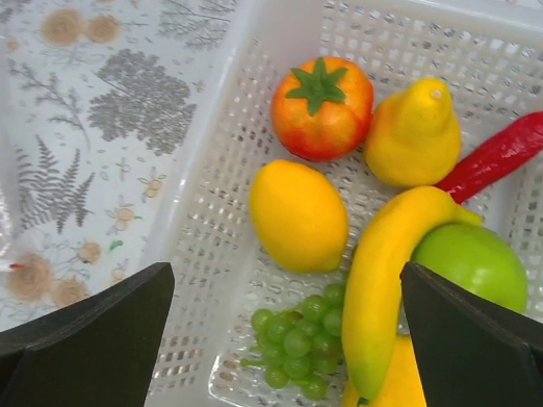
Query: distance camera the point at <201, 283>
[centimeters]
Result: It's roughly 29.3 centimeters from the lens.
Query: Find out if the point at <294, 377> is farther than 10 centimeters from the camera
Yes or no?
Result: Yes
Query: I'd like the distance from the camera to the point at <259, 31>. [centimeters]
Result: The camera is 27.7 centimeters from the point at <259, 31>.
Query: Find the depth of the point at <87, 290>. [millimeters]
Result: The camera is 350 millimeters from the point at <87, 290>.
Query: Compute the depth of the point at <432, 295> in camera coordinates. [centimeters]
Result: It's 11.4 centimeters away.
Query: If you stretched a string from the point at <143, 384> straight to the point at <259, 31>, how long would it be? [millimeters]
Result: ~232 millimeters
